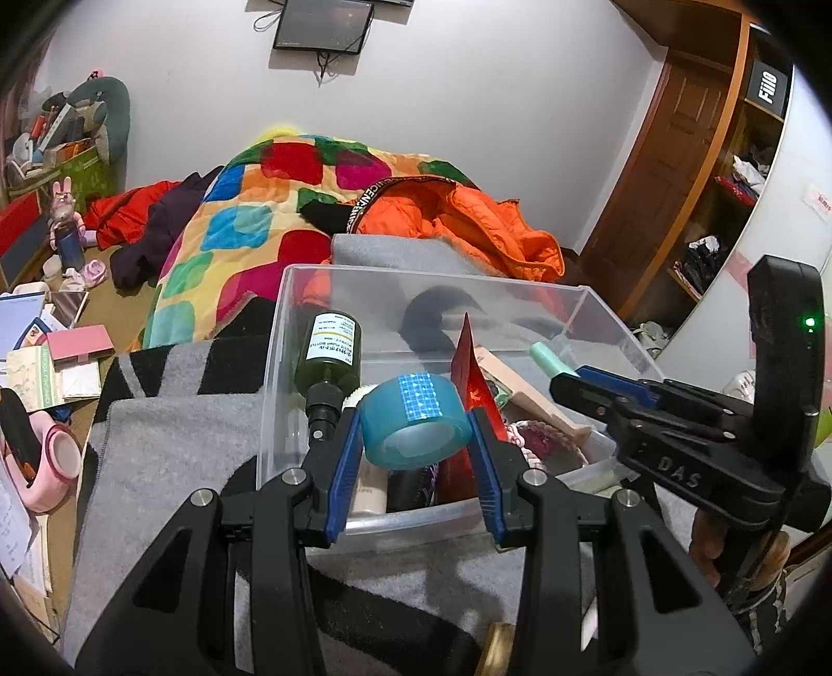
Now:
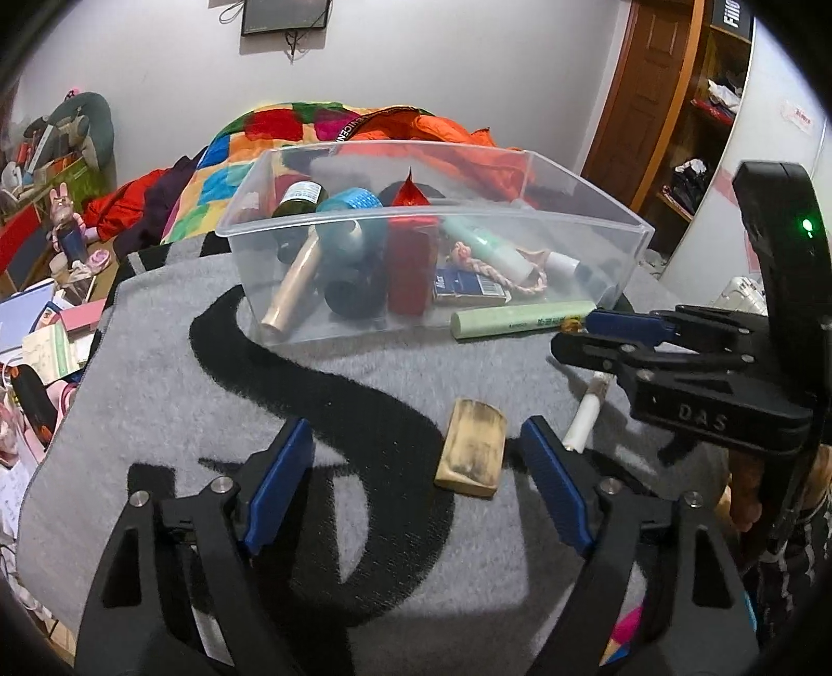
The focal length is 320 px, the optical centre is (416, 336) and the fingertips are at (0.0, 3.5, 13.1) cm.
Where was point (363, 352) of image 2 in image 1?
[409, 571]
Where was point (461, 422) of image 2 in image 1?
[498, 642]
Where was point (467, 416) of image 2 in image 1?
[503, 637]
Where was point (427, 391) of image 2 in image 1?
[467, 607]
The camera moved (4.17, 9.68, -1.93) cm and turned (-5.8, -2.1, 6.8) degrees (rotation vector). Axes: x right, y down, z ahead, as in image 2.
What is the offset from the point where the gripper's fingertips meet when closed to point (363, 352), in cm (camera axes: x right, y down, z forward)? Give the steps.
In image 1: (409, 571)
Lens distortion: too large to triangulate
Estimated depth ≈ 16.1 cm
Right of the camera = (x - centre x) × depth / focal length = (363 - 416) × 16.1 / 320 = -2.7 cm
Down from the camera = (y - centre y) × depth / focal length = (352 - 336) × 16.1 / 320 = 0.8 cm
From the fingertips = (right, down, depth) - fingertips = (-2.7, 0.8, 16.1) - (0.0, 3.5, 13.1) = (-2.7, -2.7, 3.0) cm
Between the fingers? no
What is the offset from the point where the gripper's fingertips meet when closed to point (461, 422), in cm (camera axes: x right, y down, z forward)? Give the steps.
In image 1: (498, 642)
Lens distortion: too large to triangulate
Estimated depth ≈ 12.6 cm
Right of the camera ≈ 1.9 cm
Down from the camera ≈ 3.5 cm
From the fingertips = (right, down, depth) - fingertips = (1.9, 3.5, 12.6) - (0.0, 3.5, 13.1) = (1.9, 0.0, -0.5) cm
Between the fingers? yes
